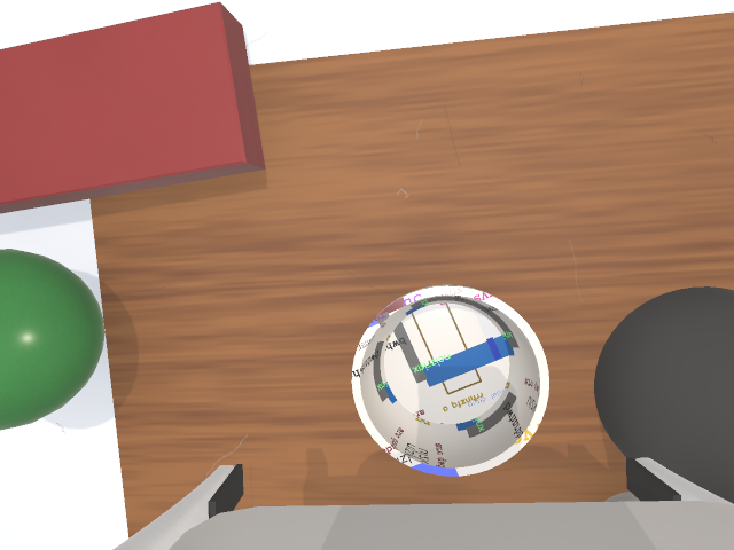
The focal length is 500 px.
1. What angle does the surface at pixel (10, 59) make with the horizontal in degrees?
0
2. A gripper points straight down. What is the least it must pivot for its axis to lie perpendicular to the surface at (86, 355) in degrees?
89
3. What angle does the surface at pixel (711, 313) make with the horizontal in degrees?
90
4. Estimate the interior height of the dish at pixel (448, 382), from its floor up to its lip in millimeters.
23
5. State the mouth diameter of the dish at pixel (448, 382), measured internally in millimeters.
61
